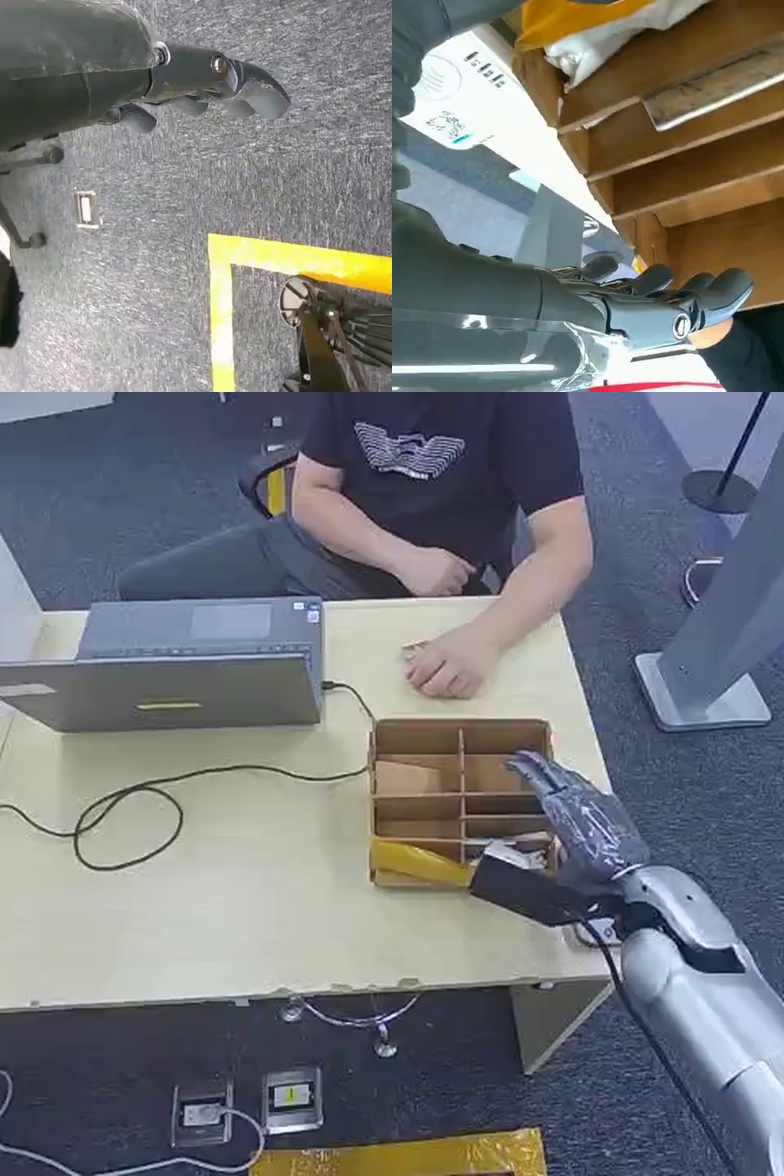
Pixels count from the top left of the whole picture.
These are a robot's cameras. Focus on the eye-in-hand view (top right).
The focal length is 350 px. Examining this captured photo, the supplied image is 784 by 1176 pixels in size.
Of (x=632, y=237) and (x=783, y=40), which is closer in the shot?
(x=783, y=40)

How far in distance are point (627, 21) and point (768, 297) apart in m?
0.163

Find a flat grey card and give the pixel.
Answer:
(756, 77)

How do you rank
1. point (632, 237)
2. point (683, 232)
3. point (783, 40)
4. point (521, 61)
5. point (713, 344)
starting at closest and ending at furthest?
point (783, 40)
point (521, 61)
point (632, 237)
point (683, 232)
point (713, 344)

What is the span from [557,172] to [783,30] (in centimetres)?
23.2

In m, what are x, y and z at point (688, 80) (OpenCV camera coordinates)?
(0.038, -0.043, 0.129)

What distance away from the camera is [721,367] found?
0.633 meters

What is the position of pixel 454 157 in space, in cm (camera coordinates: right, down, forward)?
(-52.3, -15.6, 152.5)

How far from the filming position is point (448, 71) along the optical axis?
0.200 metres

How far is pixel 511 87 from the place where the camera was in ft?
0.683

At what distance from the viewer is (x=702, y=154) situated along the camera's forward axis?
0.561ft

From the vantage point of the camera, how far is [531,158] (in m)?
0.308

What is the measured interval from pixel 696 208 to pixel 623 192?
68 mm

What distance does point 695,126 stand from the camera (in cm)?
14.8

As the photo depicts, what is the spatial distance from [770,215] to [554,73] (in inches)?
6.05

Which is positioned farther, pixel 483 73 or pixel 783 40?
pixel 483 73

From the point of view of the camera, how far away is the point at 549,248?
1302mm

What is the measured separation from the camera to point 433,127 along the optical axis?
0.766ft

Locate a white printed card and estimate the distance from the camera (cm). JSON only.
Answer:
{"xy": [461, 94], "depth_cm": 21.2}
